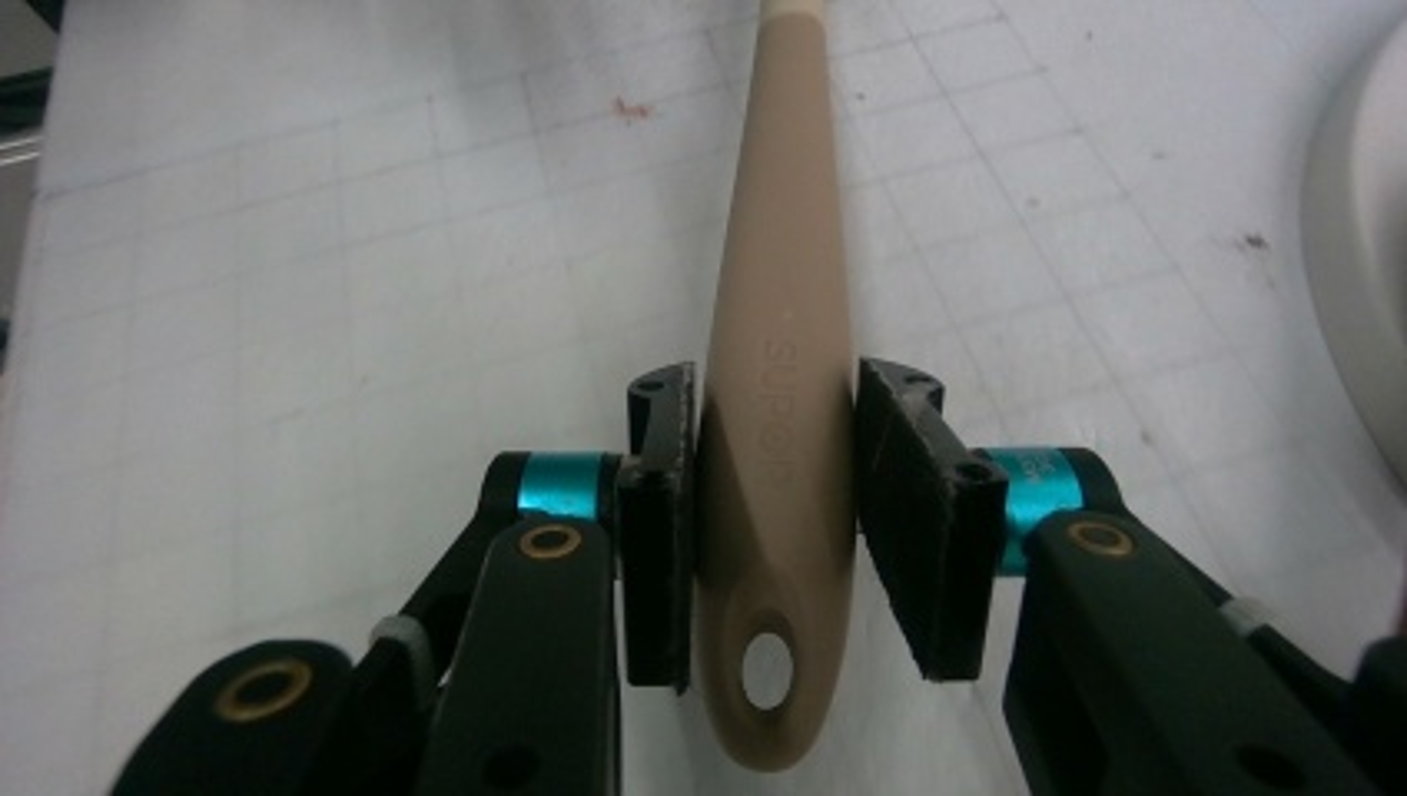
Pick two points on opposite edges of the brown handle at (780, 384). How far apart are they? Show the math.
True span: about 1.9 cm
Edges: (705, 384), (847, 384)
Span in the image = 847 - 705 = 142 px
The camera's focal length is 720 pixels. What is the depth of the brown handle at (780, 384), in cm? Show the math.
Depth = focal length * true span / span in the image = 720 * 1.9 / 142 = 9.6 cm
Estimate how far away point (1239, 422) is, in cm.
12.9
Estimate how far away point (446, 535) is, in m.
0.130
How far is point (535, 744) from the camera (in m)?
0.047
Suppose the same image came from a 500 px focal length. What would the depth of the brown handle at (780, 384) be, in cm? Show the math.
Depth = focal length * true span / span in the image = 500 * 1.9 / 142 = 6.7 cm
